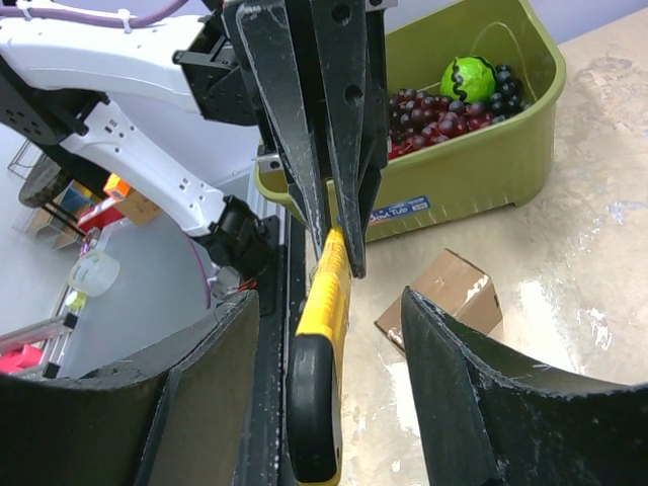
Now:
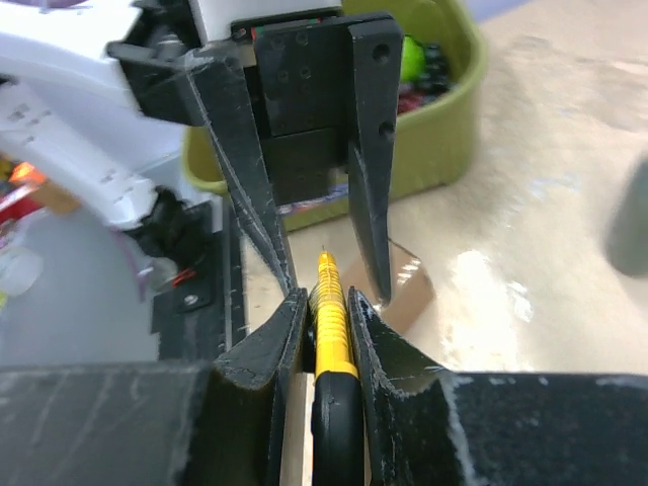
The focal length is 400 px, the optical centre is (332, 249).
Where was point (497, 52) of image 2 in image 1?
[573, 73]
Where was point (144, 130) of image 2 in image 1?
[218, 148]
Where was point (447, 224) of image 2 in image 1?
[515, 244]
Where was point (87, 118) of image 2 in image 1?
[170, 137]
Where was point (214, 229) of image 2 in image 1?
[277, 242]
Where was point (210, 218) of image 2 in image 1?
[274, 232]
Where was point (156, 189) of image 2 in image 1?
[225, 199]
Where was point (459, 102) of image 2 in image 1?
[534, 119]
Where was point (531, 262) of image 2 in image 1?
[609, 287]
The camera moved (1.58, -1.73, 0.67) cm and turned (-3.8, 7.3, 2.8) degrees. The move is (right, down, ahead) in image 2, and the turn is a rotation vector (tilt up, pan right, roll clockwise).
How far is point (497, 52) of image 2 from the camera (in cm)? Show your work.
Match in image 1: (573, 73)
Lens distortion: small
Corrected for the turn = (573, 73) rotated by (3.8, -7.3, -2.8) degrees = (505, 43)
Parallax in y = 43 - 52 = -9 px, too small to triangulate
Estimated depth ≈ 62.4 cm
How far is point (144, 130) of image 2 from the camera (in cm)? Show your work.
Match in image 1: (218, 148)
Lens distortion: small
Corrected for the turn = (218, 148) rotated by (3.8, -7.3, -2.8) degrees = (152, 121)
Parallax in y = 121 - 130 = -9 px, too small to triangulate
Estimated depth ≈ 78.1 cm
